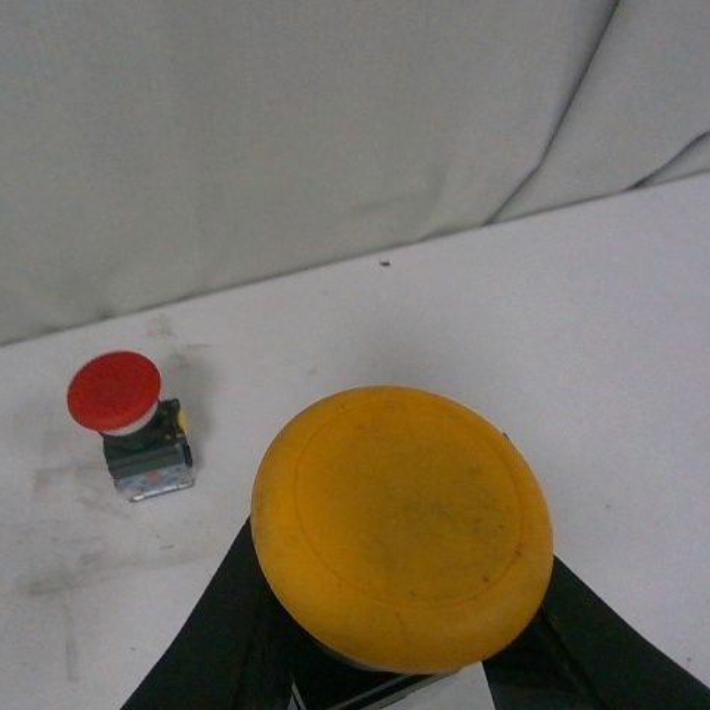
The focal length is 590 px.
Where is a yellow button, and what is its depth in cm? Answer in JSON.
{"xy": [403, 525], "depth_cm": 6.7}
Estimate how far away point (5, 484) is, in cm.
29.7
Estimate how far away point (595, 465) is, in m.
0.285
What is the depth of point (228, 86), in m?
0.244
